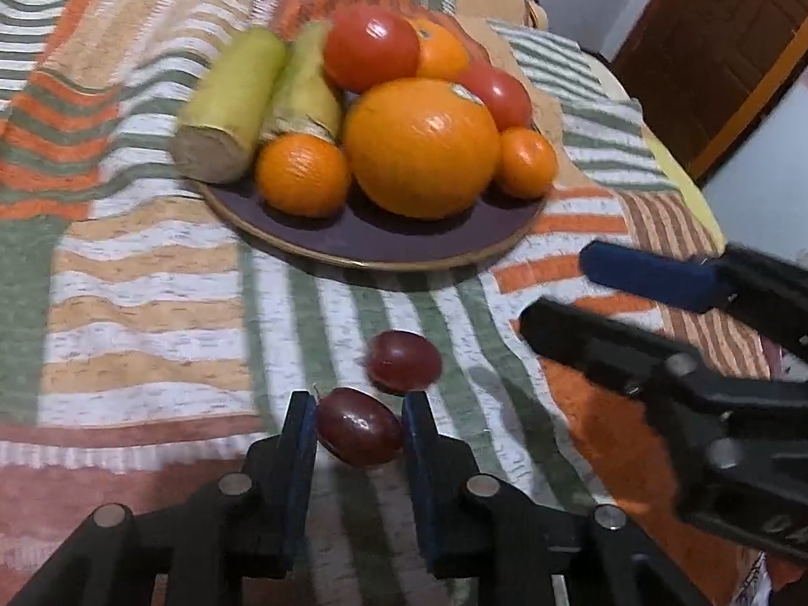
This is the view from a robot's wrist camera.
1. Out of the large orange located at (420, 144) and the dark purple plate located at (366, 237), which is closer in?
Pretty sure it's the large orange.
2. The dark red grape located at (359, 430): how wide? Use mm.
The dark red grape located at (359, 430): about 27 mm.
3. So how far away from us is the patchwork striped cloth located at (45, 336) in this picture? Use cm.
12.8 cm or so.
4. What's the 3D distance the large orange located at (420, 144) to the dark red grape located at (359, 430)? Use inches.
Just about 4.0 in.
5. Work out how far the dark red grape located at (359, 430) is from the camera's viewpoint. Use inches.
About 4.5 in.
